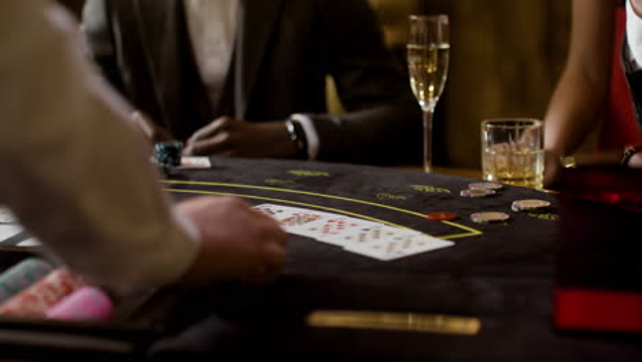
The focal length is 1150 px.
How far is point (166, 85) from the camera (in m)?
1.994
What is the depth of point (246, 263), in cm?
95.9
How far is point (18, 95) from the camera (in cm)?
84.1
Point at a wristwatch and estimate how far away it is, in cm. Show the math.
Pixel: (296, 137)
Edge pixels: (290, 118), (305, 158)
Apparent size = √((305 − 290)² + (158 − 118)²) = 43 px
Actual size ≈ 6.6 cm
Depth = focal length × actual size ÷ apparent size = 1150 × 6.6 ÷ 43 = 176.5 cm
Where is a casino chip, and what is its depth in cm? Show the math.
Pixel: (489, 217)
Edge pixels: (471, 217), (509, 217)
Apparent size = 509 − 471 = 38 px
Actual size ≈ 4.0 cm
Depth = focal length × actual size ÷ apparent size = 1150 × 4.0 ÷ 38 = 121.1 cm
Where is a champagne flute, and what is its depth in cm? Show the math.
Pixel: (428, 69)
Edge pixels: (427, 172), (428, 15)
Apparent size = √((428 − 427)² + (172 − 15)²) = 157 px
Actual size ≈ 19.7 cm
Depth = focal length × actual size ÷ apparent size = 1150 × 19.7 ÷ 157 = 144.3 cm
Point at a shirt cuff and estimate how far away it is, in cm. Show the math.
Pixel: (309, 135)
Edge pixels: (302, 114), (316, 158)
Apparent size = √((316 − 302)² + (158 − 114)²) = 46 px
Actual size ≈ 7.1 cm
Depth = focal length × actual size ÷ apparent size = 1150 × 7.1 ÷ 46 = 177.5 cm
